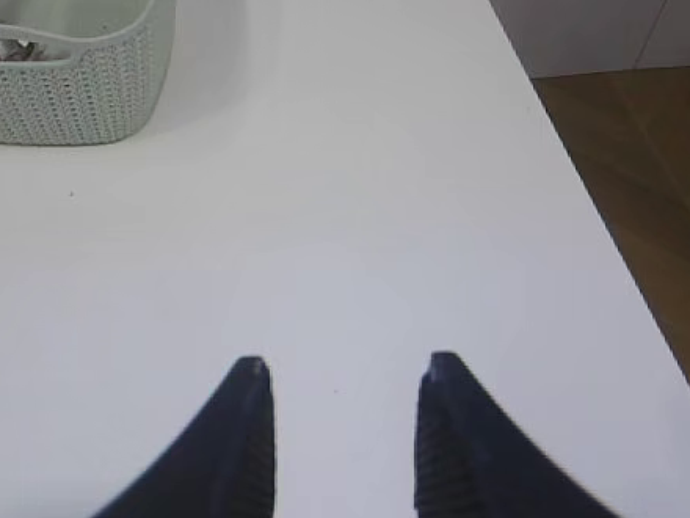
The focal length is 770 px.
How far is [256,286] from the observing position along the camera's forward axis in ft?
1.413

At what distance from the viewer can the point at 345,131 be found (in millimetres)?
511

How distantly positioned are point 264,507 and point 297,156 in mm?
401

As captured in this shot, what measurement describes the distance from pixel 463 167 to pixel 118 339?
238 mm

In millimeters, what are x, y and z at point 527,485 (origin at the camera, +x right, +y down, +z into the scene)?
(19, 24, 82)

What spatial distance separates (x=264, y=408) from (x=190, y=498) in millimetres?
23

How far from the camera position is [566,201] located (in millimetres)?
485

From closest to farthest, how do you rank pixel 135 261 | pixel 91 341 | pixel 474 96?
pixel 91 341 → pixel 135 261 → pixel 474 96

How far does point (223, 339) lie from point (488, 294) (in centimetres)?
15.0

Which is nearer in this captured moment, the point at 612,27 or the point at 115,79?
the point at 115,79

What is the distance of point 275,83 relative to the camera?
21.06 inches

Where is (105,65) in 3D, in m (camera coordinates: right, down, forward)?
(-0.133, -0.108, 0.425)

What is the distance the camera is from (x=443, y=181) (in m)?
0.489

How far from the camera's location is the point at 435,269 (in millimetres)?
447

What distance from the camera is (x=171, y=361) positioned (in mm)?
400

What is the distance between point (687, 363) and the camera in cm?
126.4

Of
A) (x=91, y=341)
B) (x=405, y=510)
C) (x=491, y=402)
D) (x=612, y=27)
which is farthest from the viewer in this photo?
(x=612, y=27)

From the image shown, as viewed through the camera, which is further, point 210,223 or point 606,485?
point 210,223

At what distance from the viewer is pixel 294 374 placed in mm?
400

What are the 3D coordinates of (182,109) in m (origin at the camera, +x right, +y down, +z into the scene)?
(-0.109, -0.101, 0.513)

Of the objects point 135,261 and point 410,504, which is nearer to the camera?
point 410,504

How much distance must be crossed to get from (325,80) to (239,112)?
0.068 meters

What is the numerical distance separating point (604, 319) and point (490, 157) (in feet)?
0.434
